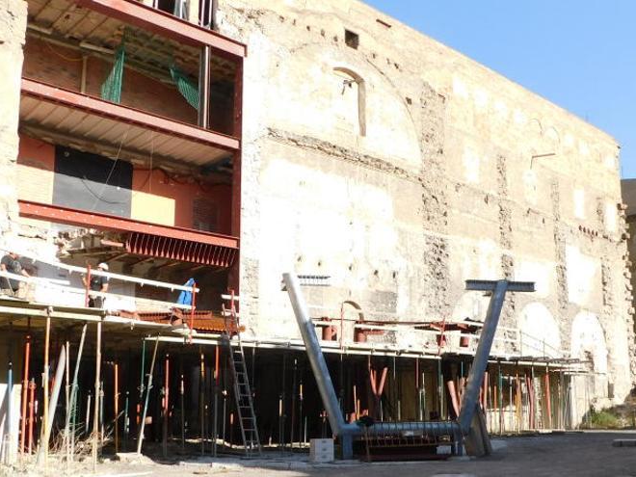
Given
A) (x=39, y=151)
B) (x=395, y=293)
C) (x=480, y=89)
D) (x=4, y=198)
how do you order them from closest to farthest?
(x=4, y=198), (x=39, y=151), (x=395, y=293), (x=480, y=89)

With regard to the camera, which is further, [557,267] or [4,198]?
[557,267]

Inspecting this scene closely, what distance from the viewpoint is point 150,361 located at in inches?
749

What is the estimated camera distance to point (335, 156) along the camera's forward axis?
79.3 ft

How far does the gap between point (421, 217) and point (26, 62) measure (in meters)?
12.5

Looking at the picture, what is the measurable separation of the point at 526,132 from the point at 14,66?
2088 cm

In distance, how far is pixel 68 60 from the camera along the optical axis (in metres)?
21.3

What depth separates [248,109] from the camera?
21962 mm

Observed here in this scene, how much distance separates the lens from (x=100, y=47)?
21.5 metres

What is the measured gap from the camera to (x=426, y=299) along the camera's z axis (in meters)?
26.0

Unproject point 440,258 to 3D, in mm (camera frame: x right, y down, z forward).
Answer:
(3957, 651, 26745)

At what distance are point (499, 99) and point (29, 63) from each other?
57.6ft

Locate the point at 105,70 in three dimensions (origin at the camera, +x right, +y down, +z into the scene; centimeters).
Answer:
(-551, -435, 2185)

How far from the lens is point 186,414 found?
21.1 metres

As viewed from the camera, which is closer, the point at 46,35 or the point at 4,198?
the point at 4,198

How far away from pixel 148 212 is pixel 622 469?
1363cm

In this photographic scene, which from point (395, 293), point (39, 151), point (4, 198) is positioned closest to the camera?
point (4, 198)

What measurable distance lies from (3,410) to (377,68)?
1600 cm

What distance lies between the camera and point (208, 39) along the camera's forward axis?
2115cm

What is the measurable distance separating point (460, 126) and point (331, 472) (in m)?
18.0

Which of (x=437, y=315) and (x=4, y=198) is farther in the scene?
(x=437, y=315)

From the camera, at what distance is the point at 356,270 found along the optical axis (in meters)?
23.8

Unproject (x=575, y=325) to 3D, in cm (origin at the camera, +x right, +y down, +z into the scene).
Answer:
(1021, 343, 3272)
